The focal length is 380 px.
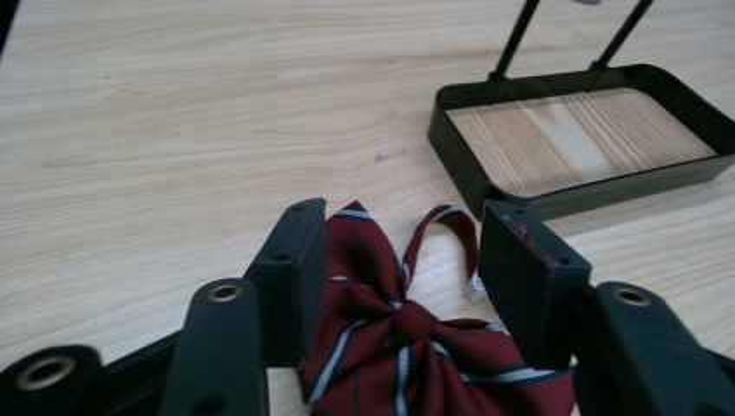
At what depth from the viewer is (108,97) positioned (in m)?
0.25

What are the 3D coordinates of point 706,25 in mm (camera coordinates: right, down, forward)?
(373, -202, 413)

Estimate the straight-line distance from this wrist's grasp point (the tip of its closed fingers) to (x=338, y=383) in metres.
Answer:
0.07

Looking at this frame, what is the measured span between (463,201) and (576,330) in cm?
15.7

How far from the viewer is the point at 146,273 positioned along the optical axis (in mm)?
179

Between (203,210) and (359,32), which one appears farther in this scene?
(359,32)

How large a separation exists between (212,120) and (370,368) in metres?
0.19

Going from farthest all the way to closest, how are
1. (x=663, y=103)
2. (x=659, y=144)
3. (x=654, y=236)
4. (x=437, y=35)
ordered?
1. (x=437, y=35)
2. (x=663, y=103)
3. (x=659, y=144)
4. (x=654, y=236)

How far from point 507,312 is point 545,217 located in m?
0.15

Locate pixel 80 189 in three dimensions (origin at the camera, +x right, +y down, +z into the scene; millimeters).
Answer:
(-156, -10, 203)

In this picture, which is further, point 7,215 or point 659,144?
point 659,144

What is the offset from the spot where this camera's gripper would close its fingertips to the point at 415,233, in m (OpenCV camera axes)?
(0.015, 0.006, 0.086)

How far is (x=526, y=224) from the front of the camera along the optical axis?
8.7 centimetres

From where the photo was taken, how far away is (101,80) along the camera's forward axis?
0.26m

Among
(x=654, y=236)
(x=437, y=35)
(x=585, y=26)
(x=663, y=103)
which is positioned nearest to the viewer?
(x=654, y=236)

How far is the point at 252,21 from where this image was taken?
1.060ft

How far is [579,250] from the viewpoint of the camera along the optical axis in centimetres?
21.2

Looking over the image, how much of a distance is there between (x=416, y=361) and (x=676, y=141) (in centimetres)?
25.9

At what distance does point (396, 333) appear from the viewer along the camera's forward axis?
0.16 meters

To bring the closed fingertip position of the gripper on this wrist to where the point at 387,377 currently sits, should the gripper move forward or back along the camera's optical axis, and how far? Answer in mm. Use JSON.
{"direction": "forward", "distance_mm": 31}

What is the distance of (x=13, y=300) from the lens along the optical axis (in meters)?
0.17

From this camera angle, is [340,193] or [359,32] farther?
[359,32]

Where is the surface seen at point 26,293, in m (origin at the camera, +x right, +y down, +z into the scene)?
(-0.153, 0.038, 0.167)

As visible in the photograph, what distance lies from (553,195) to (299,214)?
153 mm

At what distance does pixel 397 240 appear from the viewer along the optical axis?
0.20 meters

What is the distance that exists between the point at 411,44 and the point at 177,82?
0.19m

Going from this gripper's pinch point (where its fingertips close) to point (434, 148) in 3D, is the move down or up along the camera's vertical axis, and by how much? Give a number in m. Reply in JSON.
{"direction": "up", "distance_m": 0.047}
